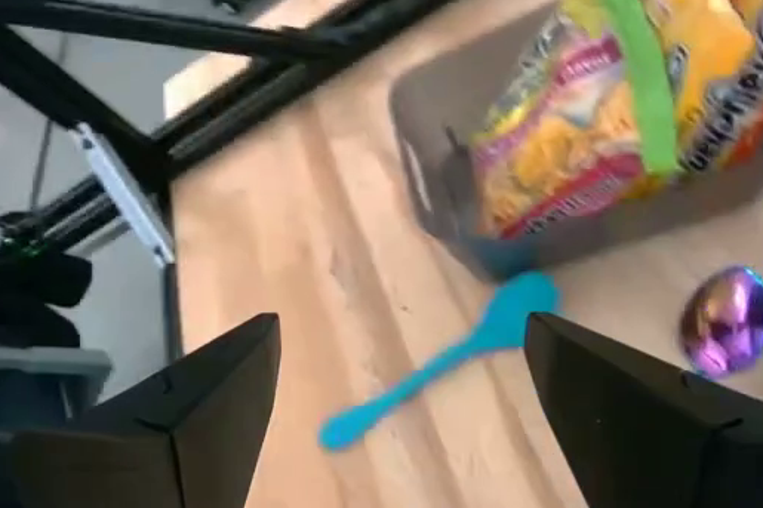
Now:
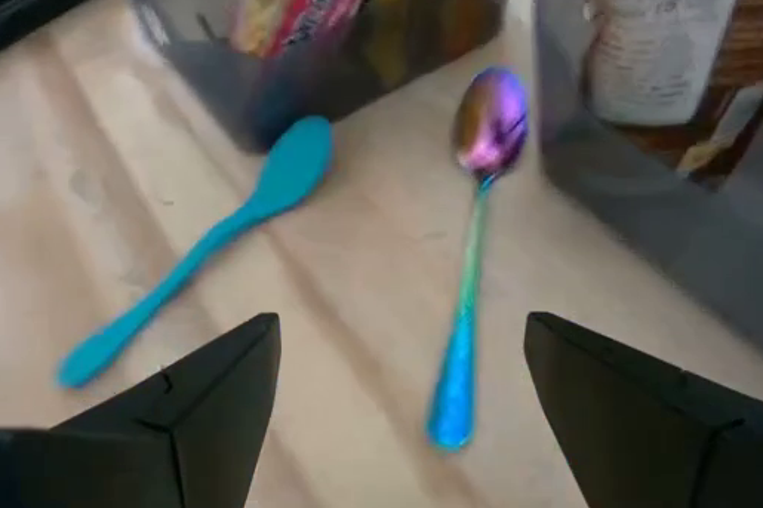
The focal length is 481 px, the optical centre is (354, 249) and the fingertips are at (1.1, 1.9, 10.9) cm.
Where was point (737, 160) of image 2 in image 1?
out of view
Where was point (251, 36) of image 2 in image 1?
[498, 203]
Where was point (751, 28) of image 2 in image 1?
out of view
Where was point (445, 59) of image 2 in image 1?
[686, 224]
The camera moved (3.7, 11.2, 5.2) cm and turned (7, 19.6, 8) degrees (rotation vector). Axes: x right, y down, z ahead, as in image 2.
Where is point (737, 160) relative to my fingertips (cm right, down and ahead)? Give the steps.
Match in image 1: out of view, so can't triangulate
Estimated depth: about 18.8 cm
Right of the camera = (x - centre x) * depth / focal length = (737 - 354) * 18.8 / 481 = 15.0 cm
Down from the camera = (y - centre y) * depth / focal length = (160 - 249) * 18.8 / 481 = -3.5 cm
Offset = (right, down, depth) - fingertips = (15.0, -3.5, 18.8) - (1.1, 1.9, 10.9) = (13.9, -5.4, 7.9) cm
If I closed now, would that point be between the fingertips? no
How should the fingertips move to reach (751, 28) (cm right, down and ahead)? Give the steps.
Match in image 1: out of view, so can't triangulate
Estimated depth: about 14.1 cm
Right of the camera: about 11.8 cm
Down from the camera: about -6.5 cm
Offset = (right, down, depth) - fingertips = (11.8, -6.5, 14.1) - (1.1, 1.9, 10.9) = (10.7, -8.4, 3.2) cm
If I closed now, would that point be between the fingertips? no
